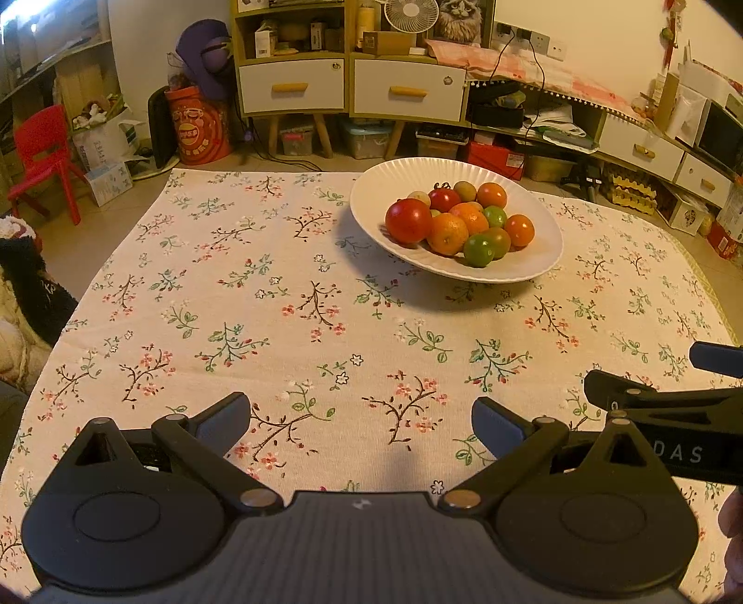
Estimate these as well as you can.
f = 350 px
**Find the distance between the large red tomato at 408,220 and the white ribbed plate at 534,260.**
118 millimetres

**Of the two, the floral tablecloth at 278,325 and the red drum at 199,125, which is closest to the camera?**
The floral tablecloth

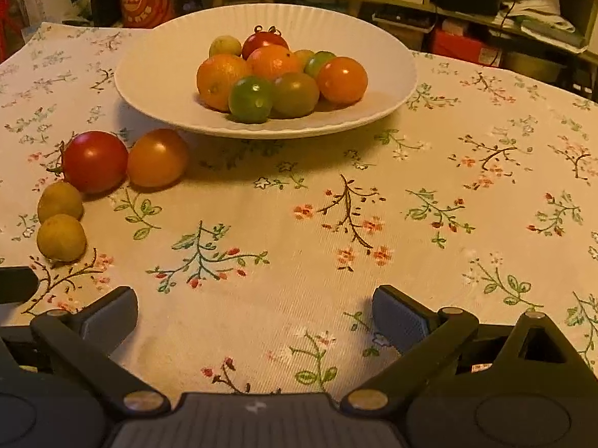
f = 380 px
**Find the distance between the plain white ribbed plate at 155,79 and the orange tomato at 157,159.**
81 millimetres

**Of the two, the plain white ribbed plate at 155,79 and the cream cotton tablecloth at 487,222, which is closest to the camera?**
The cream cotton tablecloth

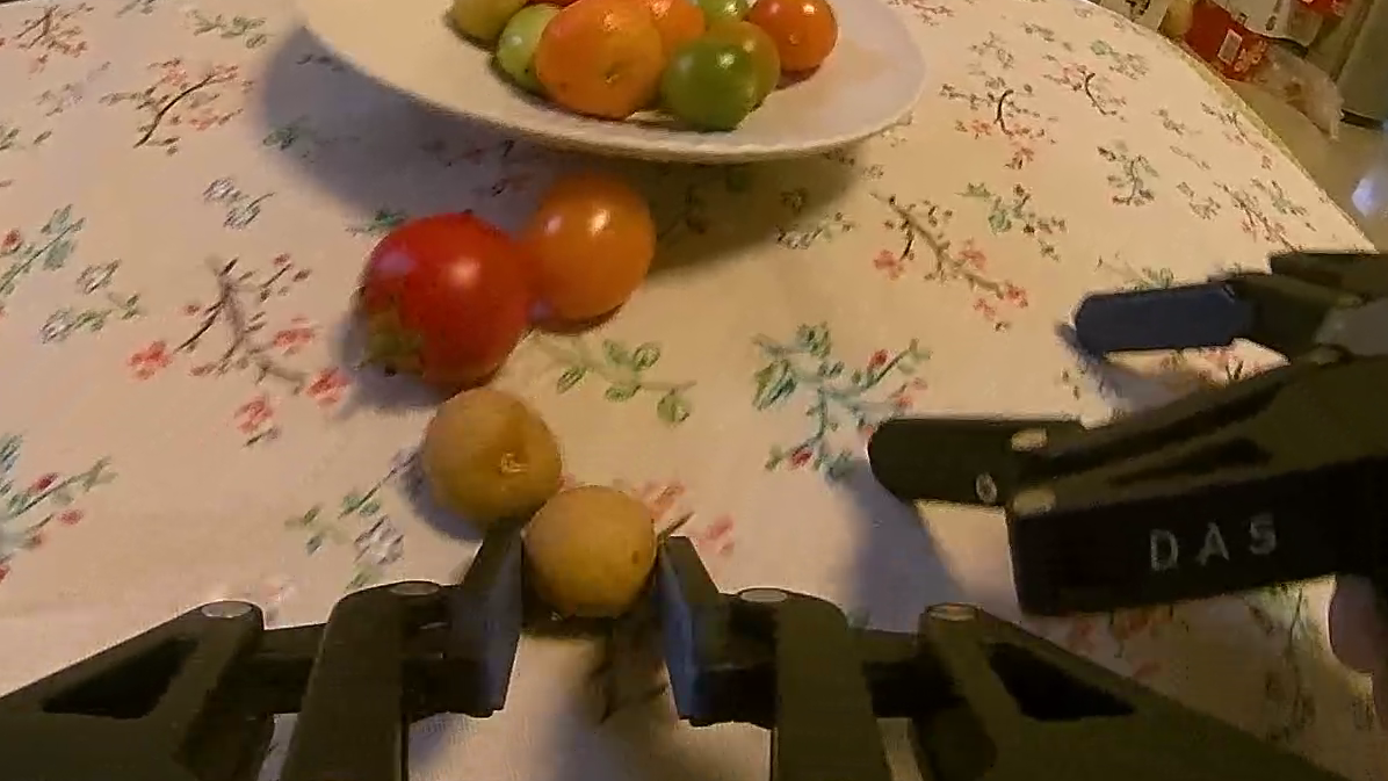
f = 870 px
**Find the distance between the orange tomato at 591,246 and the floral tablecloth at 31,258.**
156 millimetres

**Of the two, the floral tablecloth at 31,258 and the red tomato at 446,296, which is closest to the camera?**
The red tomato

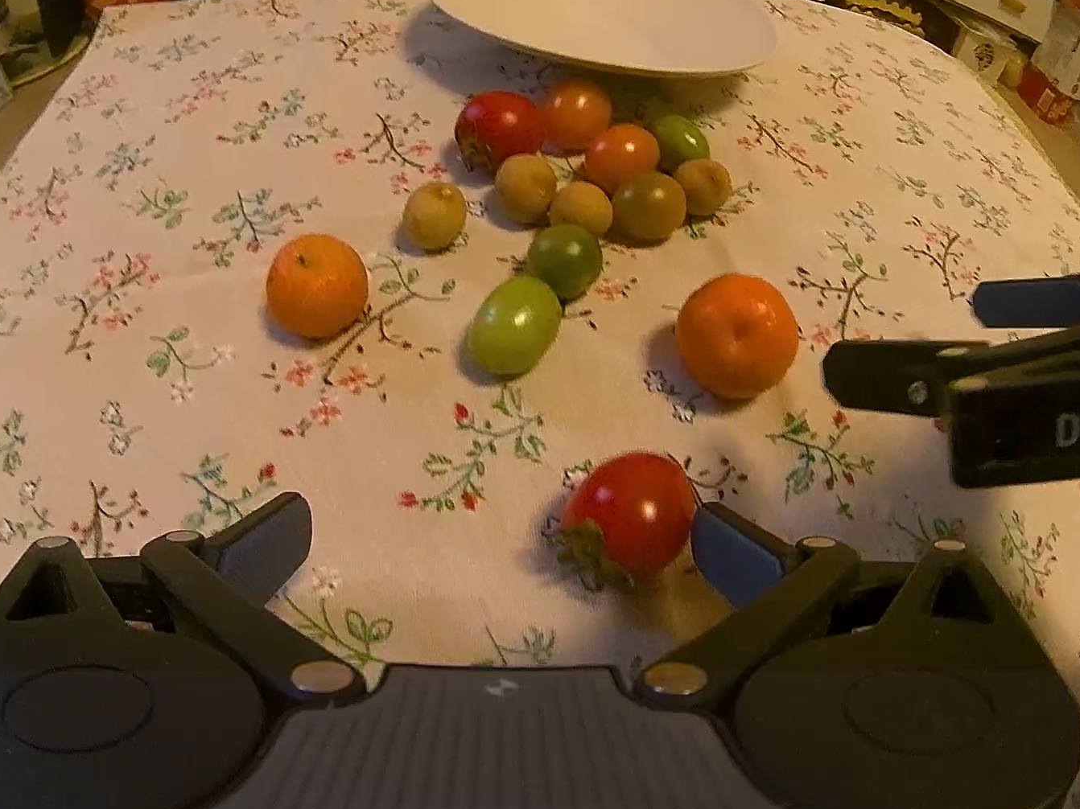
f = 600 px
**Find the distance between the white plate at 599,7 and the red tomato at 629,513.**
339 millimetres

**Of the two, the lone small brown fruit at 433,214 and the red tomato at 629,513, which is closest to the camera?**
The red tomato

